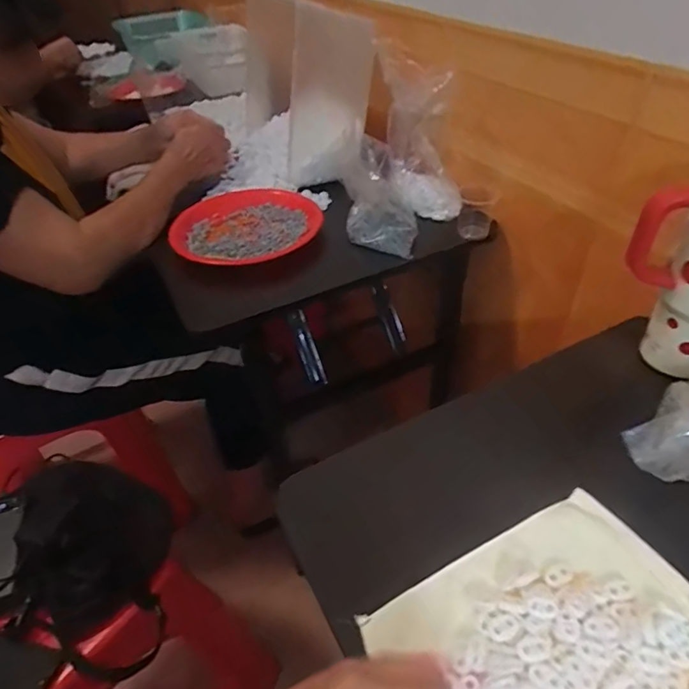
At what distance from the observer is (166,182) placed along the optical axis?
96.6cm

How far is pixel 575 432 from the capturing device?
0.586m

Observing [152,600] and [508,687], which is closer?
[508,687]

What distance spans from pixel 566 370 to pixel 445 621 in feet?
1.038

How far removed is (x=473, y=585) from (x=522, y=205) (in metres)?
0.556

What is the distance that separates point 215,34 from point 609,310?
1619mm

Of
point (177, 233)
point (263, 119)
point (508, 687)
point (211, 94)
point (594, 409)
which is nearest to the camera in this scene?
point (508, 687)

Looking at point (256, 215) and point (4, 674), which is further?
point (256, 215)

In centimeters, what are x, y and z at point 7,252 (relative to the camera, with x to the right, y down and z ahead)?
(-50.2, -13.7, 76.1)

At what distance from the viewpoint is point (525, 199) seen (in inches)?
29.10

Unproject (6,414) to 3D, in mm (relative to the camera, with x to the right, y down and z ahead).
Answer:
(-583, 121, 881)

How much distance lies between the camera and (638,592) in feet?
1.228

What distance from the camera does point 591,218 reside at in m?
0.675

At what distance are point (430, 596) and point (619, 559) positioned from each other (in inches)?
5.92

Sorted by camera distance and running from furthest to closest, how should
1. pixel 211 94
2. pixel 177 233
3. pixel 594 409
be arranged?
pixel 211 94, pixel 177 233, pixel 594 409

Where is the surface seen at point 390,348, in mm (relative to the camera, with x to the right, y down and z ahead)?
(93, 8, 1048)

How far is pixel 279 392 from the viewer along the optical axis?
111.3cm

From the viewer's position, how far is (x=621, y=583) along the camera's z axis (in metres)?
0.380

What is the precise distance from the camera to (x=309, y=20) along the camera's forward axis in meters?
0.808

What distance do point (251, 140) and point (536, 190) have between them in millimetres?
720

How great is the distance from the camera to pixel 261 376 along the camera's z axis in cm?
107.6

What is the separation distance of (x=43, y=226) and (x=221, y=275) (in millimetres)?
282

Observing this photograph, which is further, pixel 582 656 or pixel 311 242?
pixel 311 242
